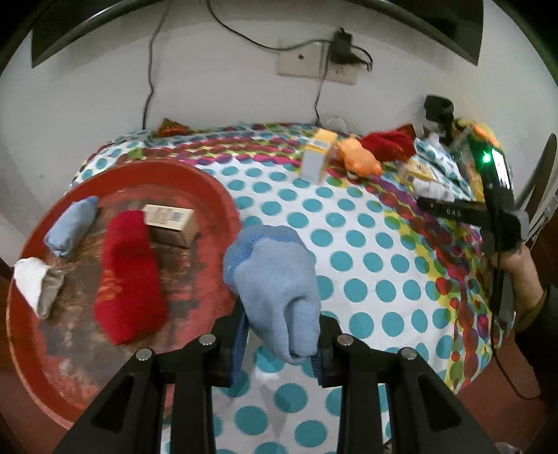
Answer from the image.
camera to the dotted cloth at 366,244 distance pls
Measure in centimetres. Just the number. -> 22.2
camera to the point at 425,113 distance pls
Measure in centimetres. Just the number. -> 39.3
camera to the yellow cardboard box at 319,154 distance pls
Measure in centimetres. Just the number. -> 24.3
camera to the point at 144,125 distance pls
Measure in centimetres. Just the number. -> 35.7
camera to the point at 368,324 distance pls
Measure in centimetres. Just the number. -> 16.6
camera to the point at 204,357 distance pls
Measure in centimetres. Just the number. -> 6.6
